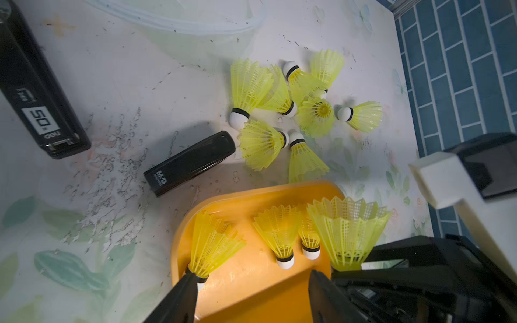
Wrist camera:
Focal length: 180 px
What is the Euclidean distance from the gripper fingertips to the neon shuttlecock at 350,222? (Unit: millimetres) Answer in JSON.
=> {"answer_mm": 110}
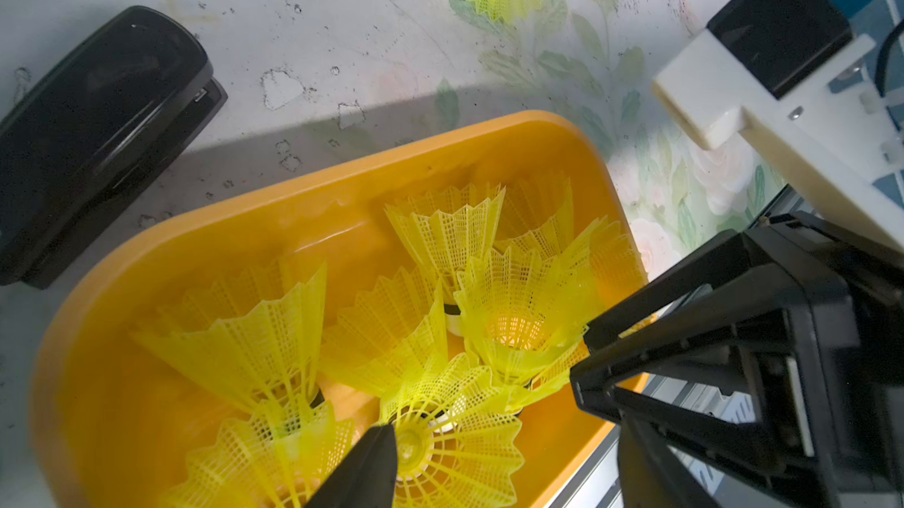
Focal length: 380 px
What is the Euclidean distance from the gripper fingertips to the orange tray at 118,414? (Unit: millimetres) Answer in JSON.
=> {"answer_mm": 133}
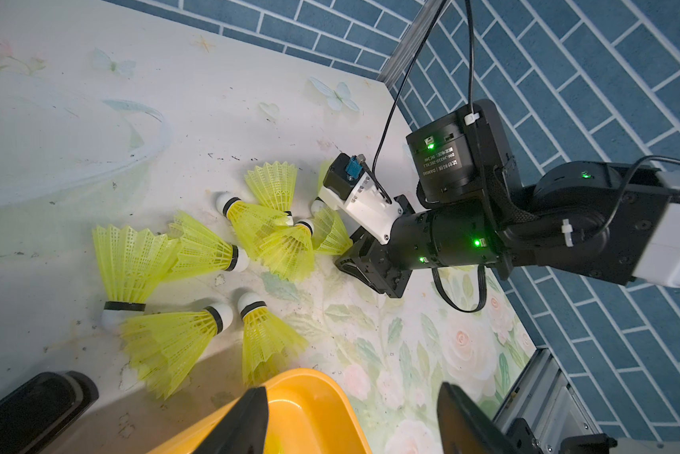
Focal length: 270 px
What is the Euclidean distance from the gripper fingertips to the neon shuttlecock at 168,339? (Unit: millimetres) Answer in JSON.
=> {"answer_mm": 168}
